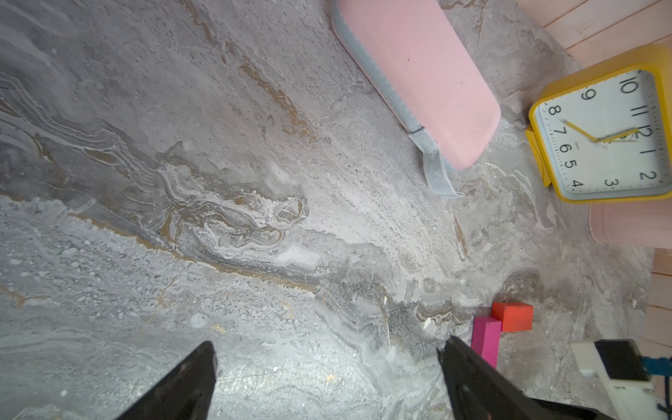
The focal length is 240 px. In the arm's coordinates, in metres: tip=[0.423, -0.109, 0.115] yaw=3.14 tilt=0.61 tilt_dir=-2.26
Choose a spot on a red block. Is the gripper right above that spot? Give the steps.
Red block: at (514, 314)
Going straight down, the gripper lands at: (279, 282)
Error right in the picture ≈ 0.278 m
Error up in the picture ≈ -0.064 m
Picture right, in the arm's axes = (cos(yaw), sin(yaw)) = (cos(3.14), sin(3.14)) = (-1.000, 0.002)
Picture up, in the arm's axes = (-sin(yaw), cos(yaw)) = (-0.002, -1.000)
Move = error right × picture right + error up × picture up = 0.278 × (-1.000, 0.002) + (-0.064) × (-0.002, -1.000) = (-0.278, 0.065) m
New position = tip + move = (0.423, -0.109) + (-0.278, 0.065) = (0.145, -0.044) m
Distance to move = √((-0.278)² + 0.065²) = 0.285 m
Lined up (within 0.02 m)? 0.285 ≥ 0.02, so no
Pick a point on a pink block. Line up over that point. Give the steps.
Pink block: at (486, 326)
Going straight down, the gripper lands at: (279, 282)
Error right in the picture ≈ 0.228 m
Error up in the picture ≈ -0.068 m
Picture right, in the arm's axes = (cos(yaw), sin(yaw)) = (cos(3.14), sin(3.14)) = (-1.000, 0.002)
Picture up, in the arm's axes = (-sin(yaw), cos(yaw)) = (-0.002, -1.000)
Move = error right × picture right + error up × picture up = 0.228 × (-1.000, 0.002) + (-0.068) × (-0.002, -1.000) = (-0.228, 0.068) m
New position = tip + move = (0.423, -0.109) + (-0.228, 0.068) = (0.195, -0.041) m
Distance to move = √((-0.228)² + 0.068²) = 0.238 m
Already lined up (within 0.02 m)? 0.238 ≥ 0.02, so no
